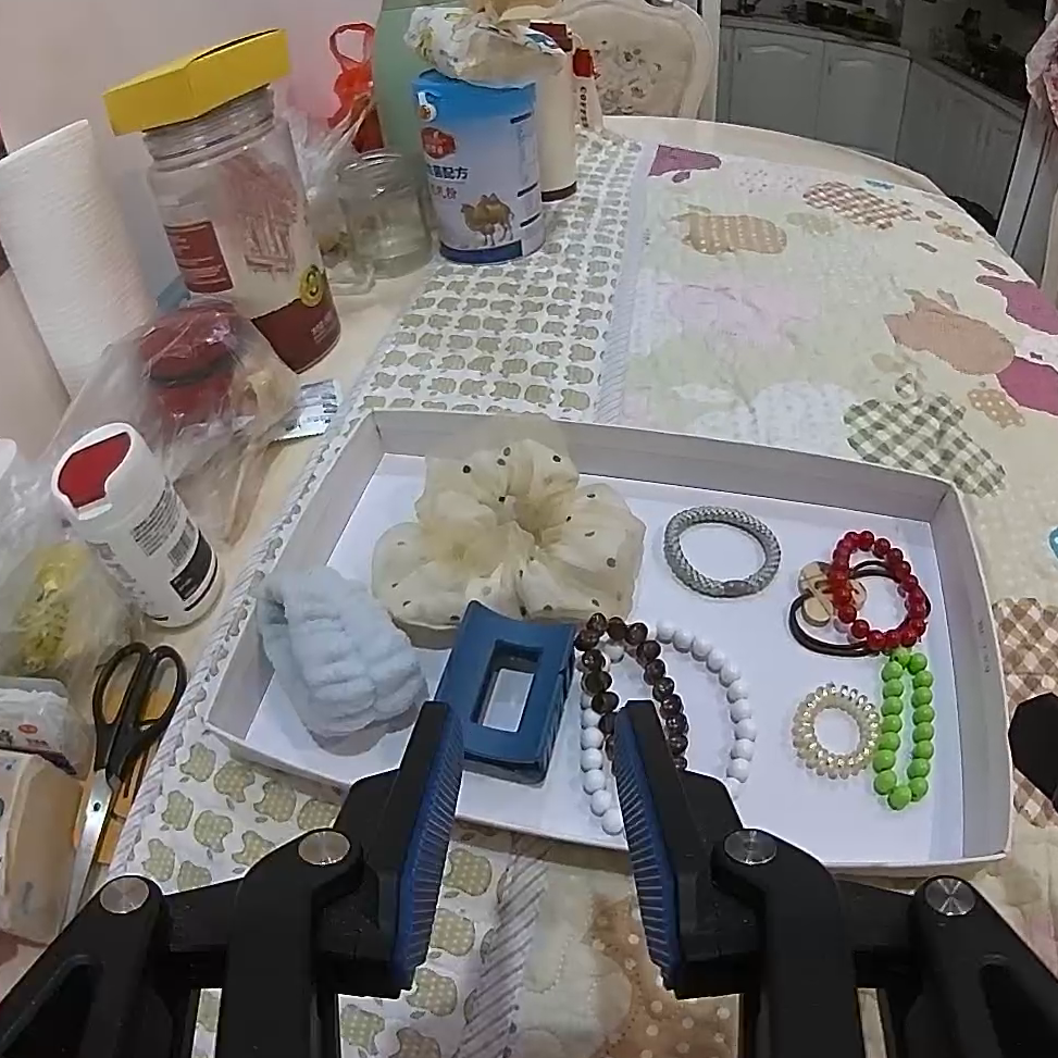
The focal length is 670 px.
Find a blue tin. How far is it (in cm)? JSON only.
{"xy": [476, 131], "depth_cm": 45.6}
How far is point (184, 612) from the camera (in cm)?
32.2
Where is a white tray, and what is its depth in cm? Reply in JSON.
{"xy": [809, 499], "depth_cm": 35.2}
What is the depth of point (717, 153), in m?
0.727
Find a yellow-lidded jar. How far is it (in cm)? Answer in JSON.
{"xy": [228, 189], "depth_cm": 35.1}
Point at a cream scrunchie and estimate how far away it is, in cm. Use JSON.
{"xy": [507, 529], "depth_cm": 31.4}
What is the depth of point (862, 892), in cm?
7.3
